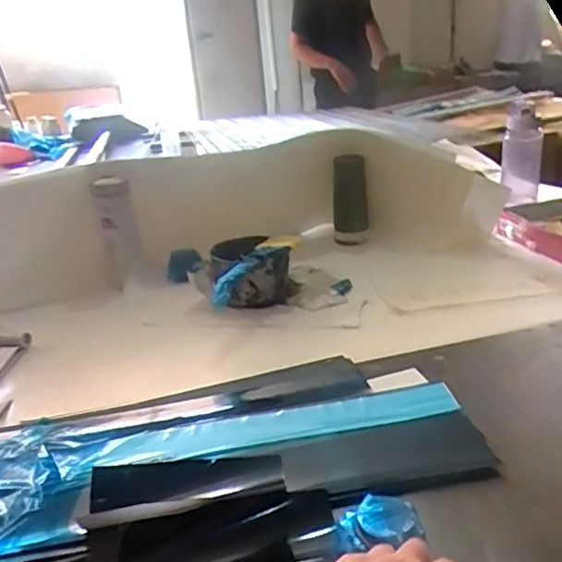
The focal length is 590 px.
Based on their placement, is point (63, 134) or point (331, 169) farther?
point (63, 134)

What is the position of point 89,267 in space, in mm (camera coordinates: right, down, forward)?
(-372, -26, 1148)

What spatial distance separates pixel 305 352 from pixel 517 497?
35.7 cm

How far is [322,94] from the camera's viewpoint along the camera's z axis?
2745mm

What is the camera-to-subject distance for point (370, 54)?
2.656 m

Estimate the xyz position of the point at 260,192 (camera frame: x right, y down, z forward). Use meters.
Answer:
(-0.041, -0.174, 1.166)

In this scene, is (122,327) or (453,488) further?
(122,327)

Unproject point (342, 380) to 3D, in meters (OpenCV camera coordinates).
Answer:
(0.079, 0.128, 0.761)

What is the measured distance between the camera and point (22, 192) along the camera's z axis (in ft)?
3.318

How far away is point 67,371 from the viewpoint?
43.71 inches

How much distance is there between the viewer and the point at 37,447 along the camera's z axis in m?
0.705

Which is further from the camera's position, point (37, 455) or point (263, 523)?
point (37, 455)

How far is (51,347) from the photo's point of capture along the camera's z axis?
111.9cm

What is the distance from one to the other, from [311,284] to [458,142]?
3.449 ft

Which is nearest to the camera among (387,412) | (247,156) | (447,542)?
(447,542)

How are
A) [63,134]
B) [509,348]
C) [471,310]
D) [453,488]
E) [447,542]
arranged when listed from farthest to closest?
1. [63,134]
2. [471,310]
3. [509,348]
4. [453,488]
5. [447,542]

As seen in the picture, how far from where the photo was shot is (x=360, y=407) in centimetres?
70.9

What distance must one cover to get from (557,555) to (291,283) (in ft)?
2.098

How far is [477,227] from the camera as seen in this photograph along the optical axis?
1110 millimetres

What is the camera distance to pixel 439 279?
3.263 feet

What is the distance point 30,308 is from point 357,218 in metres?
0.675

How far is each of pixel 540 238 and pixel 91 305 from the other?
0.873m

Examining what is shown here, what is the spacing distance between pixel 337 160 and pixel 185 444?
0.655 meters
